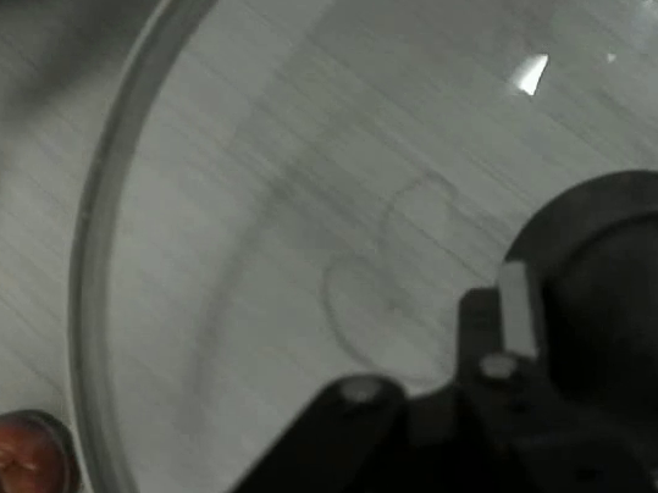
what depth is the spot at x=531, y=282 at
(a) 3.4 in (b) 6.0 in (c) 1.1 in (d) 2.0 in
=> (b) 6.0 in
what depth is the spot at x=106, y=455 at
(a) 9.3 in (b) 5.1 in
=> (a) 9.3 in
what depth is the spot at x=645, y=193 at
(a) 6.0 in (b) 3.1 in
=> (a) 6.0 in
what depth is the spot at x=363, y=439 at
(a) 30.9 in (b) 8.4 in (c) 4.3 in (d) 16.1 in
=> (c) 4.3 in
